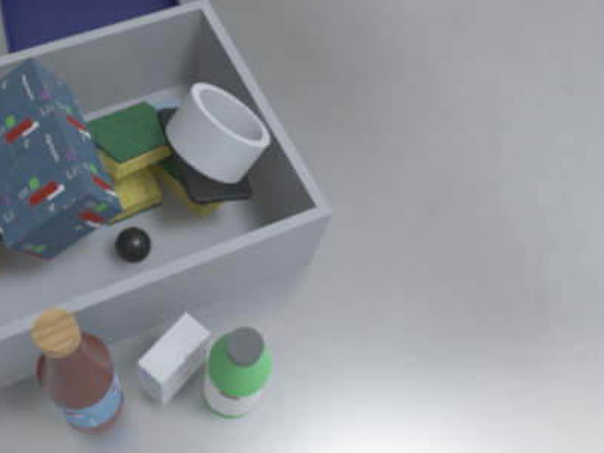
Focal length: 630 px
What's the camera's distance to the bottle at (77,373)? Use inches. Round it.
Answer: About 18 inches from the camera.
How far off is point (107,59) from whoever took this picture? Use inches. Round it.
Answer: Roughly 28 inches.
Report the depth value at the box at (38,162). Use inches. Round it.
Answer: Somewhere near 22 inches.
the depth at point (153,141)? Use inches. Round it.
Answer: 26 inches from the camera.
